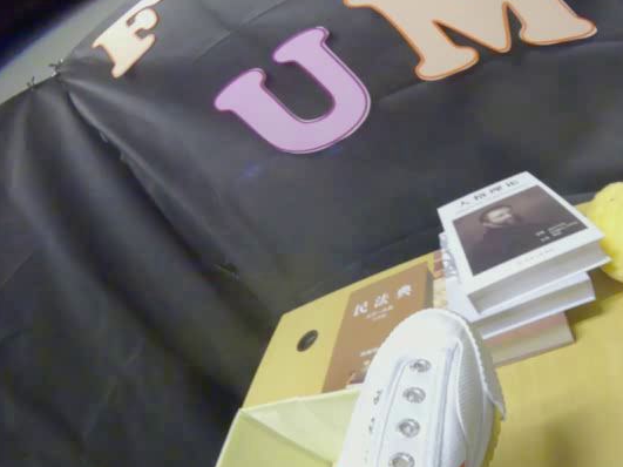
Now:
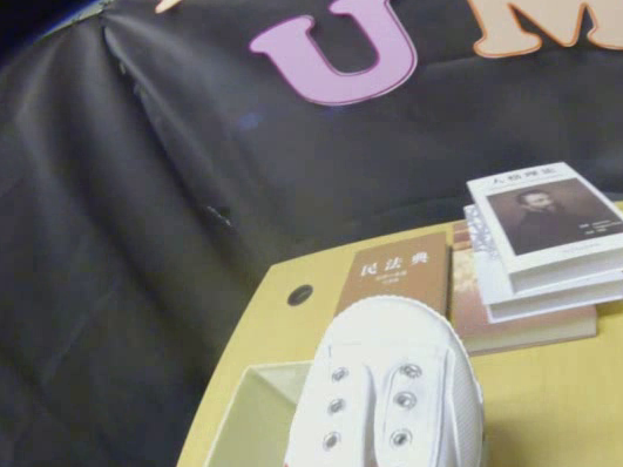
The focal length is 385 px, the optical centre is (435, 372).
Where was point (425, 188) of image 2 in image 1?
[408, 222]
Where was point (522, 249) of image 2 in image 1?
[480, 268]
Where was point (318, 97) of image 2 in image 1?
[291, 147]
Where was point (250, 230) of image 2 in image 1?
[258, 284]
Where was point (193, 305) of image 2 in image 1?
[213, 359]
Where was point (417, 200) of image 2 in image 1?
[403, 235]
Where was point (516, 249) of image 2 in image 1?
[475, 269]
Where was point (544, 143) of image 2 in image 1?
[510, 157]
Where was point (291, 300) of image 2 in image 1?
[300, 346]
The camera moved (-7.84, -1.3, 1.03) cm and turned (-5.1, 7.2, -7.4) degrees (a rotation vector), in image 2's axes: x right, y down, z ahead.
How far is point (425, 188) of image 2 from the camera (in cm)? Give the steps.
In image 1: (408, 222)
Lens distortion: too large to triangulate
Depth ≈ 73.8 cm
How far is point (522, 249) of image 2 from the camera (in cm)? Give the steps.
In image 1: (480, 268)
Lens distortion: too large to triangulate
Depth ≈ 40.9 cm
